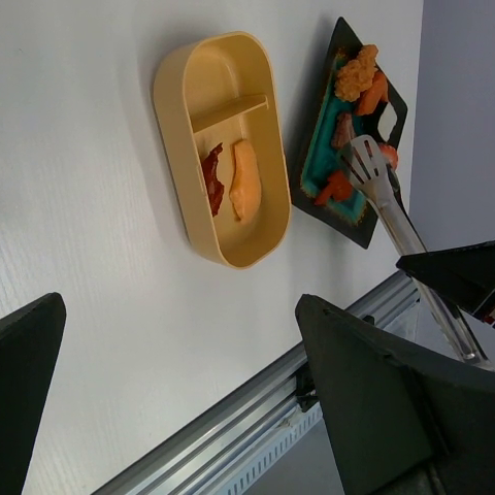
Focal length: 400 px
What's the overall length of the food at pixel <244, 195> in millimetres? around 79 mm
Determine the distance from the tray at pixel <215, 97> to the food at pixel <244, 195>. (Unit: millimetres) around 93 mm
